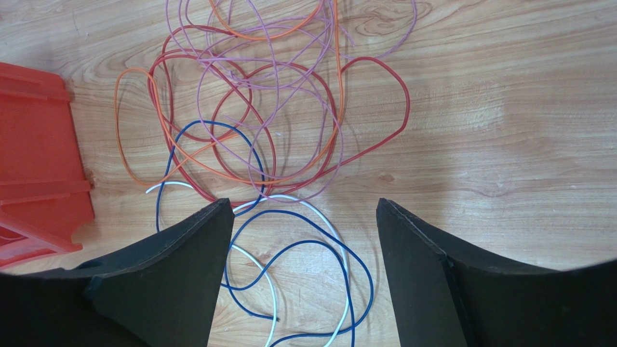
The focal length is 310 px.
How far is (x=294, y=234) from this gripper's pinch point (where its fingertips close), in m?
0.08

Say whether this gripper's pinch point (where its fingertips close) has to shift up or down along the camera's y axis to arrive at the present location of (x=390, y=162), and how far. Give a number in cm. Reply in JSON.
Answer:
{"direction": "up", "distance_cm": 2.4}

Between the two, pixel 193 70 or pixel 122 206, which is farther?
pixel 122 206

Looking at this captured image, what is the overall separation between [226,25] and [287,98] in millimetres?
77

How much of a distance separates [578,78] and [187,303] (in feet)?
0.69

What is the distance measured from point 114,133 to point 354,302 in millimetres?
253

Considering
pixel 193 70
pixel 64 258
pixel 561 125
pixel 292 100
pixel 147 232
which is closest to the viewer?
pixel 561 125

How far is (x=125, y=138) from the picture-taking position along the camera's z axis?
0.914 ft

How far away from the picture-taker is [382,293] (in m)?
0.20

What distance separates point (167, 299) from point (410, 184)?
0.505ft

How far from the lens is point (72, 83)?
30.0 cm

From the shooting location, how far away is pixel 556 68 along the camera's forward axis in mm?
164

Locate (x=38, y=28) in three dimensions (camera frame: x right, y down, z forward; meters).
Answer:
(-0.271, -0.147, 0.315)

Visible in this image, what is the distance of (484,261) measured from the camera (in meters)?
0.07

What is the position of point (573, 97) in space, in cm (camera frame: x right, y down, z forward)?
(14.2, -4.0, 16.2)

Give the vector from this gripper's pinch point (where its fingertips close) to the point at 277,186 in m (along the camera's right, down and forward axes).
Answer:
(-0.018, -0.007, 0.076)

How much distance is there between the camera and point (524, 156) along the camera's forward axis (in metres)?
0.17

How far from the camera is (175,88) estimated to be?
256 millimetres

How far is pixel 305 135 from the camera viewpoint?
217 mm

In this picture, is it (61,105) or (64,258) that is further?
(64,258)

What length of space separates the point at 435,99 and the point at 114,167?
27.6cm

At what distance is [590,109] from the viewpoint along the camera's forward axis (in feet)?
0.53

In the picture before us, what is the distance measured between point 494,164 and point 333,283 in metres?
0.13

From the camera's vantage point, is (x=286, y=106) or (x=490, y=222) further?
(x=286, y=106)

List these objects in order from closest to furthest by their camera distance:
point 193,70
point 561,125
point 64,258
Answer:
point 561,125
point 193,70
point 64,258

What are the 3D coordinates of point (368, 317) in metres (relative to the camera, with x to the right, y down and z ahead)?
(0.043, 0.097, 0.206)

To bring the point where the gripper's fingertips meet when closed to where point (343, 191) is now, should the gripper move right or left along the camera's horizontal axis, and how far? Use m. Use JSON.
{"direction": "right", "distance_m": 0.027}
